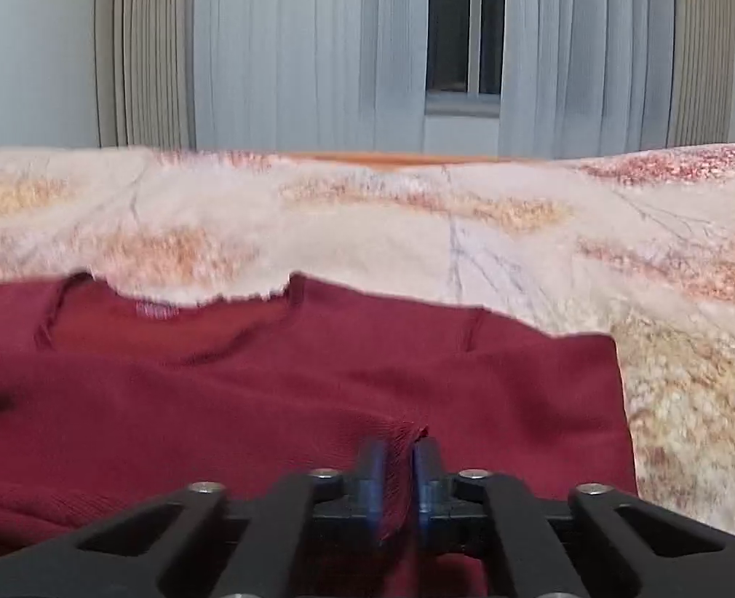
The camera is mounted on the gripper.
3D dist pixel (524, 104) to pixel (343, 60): 86.5 centimeters
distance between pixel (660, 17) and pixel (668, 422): 272.9 centimeters
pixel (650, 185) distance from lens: 57.7 centimeters
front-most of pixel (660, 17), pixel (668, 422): Pixel (668, 422)
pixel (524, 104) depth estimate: 236.5 centimeters
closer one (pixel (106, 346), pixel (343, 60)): Pixel (106, 346)
